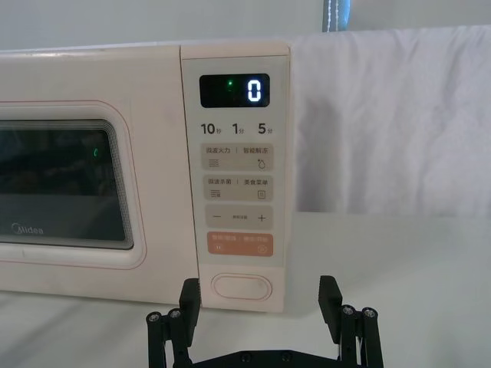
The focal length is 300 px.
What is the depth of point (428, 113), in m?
0.527
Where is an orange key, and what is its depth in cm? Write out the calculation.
Location: (239, 244)
Endpoints: (207, 242), (272, 245)
Apparent span = sqrt((272 - 207)^2 + (245 - 242)^2) = 65 px
Physical span ≈ 5.8 cm
Depth = focal length * physical span / apparent span = 300 * 5.8 / 65 = 26.8 cm
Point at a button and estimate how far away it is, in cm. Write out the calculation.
Location: (241, 286)
Endpoints: (211, 285), (271, 288)
Apparent span = sqrt((271 - 211)^2 + (288 - 285)^2) = 60 px
Physical span ≈ 5.6 cm
Depth = focal length * physical span / apparent span = 300 * 5.6 / 60 = 28.0 cm
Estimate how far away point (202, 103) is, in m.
0.230
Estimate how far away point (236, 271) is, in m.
0.278
